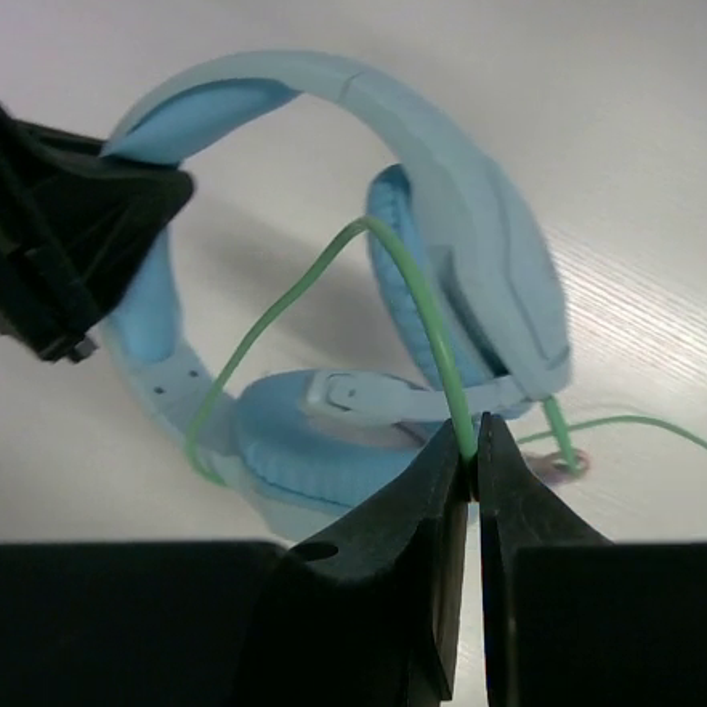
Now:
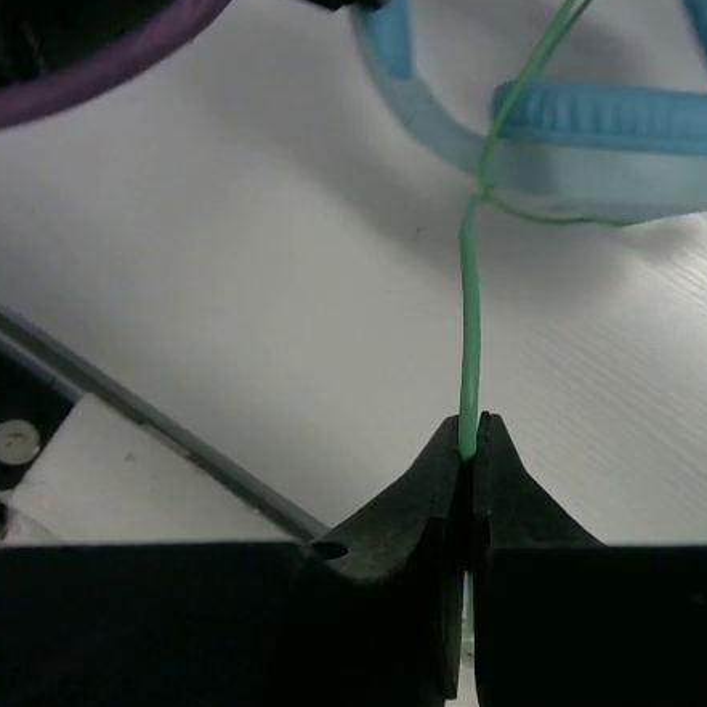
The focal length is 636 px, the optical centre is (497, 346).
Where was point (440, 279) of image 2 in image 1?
hidden
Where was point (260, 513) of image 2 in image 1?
hidden
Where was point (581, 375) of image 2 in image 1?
hidden
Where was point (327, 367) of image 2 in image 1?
[191, 516]
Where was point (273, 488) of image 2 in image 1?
hidden
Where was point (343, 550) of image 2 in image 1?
on the gripper
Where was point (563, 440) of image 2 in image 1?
hidden
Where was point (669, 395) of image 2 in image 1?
hidden
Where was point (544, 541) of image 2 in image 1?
on the gripper
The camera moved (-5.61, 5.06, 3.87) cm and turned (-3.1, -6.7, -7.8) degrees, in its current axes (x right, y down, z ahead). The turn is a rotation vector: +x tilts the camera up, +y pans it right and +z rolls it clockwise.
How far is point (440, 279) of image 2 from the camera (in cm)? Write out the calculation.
In image 1: hidden, so can't triangulate
Depth by eye: about 40.3 cm
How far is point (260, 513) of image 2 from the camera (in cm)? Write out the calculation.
In image 1: hidden, so can't triangulate
Depth by eye: about 40.3 cm
